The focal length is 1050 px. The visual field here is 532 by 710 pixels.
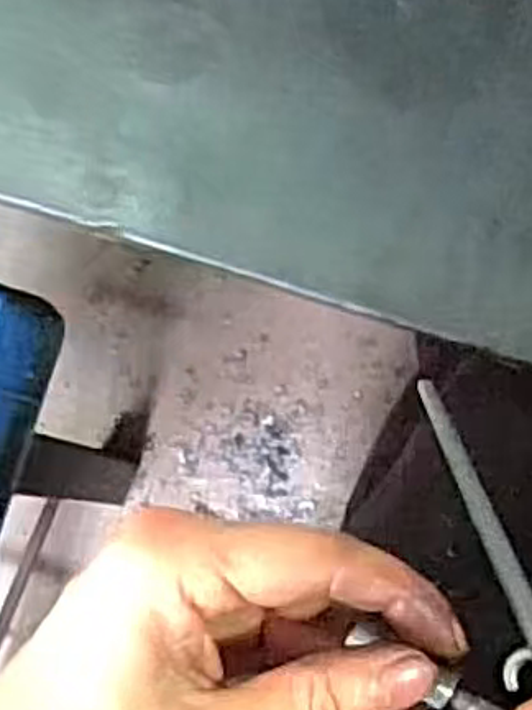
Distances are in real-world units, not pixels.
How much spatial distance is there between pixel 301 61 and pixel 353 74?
0.017m

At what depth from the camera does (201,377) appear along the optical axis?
3.095 ft

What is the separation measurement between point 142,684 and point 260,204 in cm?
17.3

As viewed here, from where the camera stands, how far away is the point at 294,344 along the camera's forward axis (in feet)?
3.060

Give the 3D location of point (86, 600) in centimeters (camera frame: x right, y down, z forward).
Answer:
(-4.0, 5.5, 23.4)

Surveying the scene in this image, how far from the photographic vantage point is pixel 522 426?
1.259 ft

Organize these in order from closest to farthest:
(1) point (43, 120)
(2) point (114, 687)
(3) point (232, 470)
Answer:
(2) point (114, 687), (1) point (43, 120), (3) point (232, 470)

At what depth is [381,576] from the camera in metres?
0.234

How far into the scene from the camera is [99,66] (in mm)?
361

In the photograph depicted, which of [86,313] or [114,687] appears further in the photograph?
[86,313]

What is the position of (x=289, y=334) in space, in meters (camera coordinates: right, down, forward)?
(0.022, -0.016, 0.934)

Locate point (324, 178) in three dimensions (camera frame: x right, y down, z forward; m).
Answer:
(0.019, -0.055, 0.345)

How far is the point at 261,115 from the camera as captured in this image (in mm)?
351

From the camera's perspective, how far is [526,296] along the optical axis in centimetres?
32.4

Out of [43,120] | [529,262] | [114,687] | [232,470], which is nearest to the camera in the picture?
[114,687]

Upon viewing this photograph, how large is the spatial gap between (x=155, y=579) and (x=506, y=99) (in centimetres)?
19.4

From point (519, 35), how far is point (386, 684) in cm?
21.0

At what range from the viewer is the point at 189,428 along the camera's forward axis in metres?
0.935

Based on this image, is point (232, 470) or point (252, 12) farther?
point (232, 470)

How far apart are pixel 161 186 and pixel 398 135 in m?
0.077

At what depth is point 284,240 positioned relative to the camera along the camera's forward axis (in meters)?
0.344
